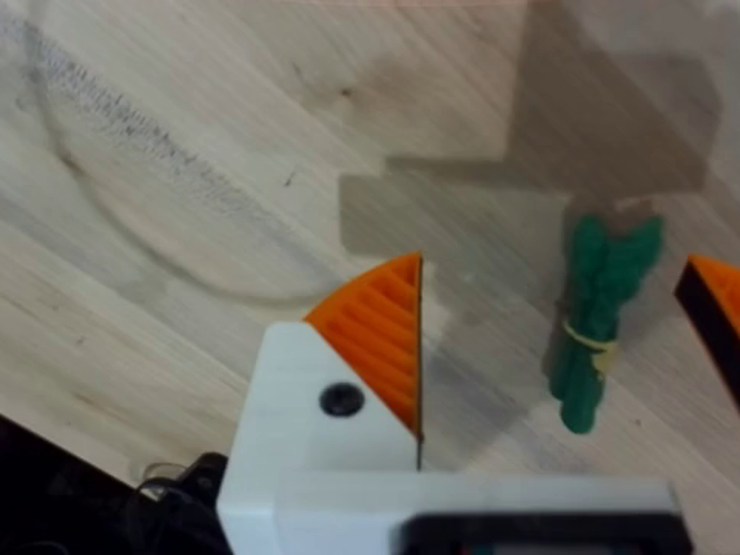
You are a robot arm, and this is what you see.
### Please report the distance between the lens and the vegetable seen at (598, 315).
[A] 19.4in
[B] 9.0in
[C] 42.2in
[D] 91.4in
[B] 9.0in

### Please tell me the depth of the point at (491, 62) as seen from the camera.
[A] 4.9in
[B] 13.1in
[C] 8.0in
[C] 8.0in

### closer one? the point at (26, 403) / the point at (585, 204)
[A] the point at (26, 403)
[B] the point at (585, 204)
[B] the point at (585, 204)

